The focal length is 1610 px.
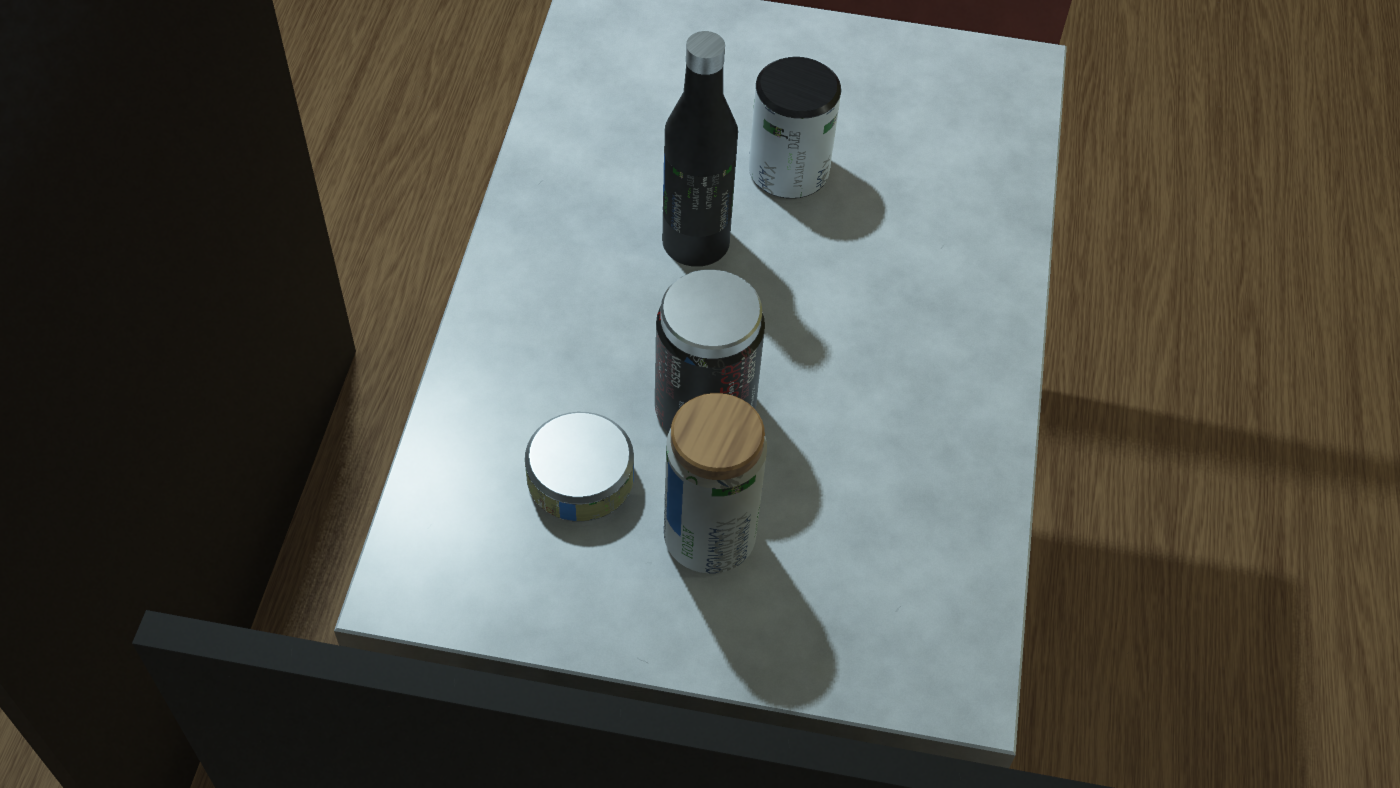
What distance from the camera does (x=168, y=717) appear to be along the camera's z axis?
1.790 meters

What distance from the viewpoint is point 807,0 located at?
1.758 metres

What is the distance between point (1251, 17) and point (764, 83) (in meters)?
1.649

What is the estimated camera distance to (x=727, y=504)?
1.144 meters

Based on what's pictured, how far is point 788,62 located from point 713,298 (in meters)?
0.290

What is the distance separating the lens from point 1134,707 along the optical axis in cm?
199.6

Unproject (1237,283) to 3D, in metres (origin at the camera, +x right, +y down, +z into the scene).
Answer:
(0.799, -0.164, 2.392)

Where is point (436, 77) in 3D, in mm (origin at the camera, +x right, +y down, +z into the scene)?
(-422, -507, 2580)

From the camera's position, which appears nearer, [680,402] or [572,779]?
[572,779]

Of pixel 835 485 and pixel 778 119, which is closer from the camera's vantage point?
pixel 835 485

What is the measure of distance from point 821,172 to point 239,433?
2.647 feet

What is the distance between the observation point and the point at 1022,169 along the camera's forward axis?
1485 millimetres

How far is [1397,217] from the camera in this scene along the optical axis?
2478mm

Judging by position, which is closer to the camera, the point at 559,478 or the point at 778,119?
the point at 559,478

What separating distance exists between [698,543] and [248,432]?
2.887ft

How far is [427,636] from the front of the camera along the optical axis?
3.919 feet

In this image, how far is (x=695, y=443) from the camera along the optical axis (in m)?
1.122
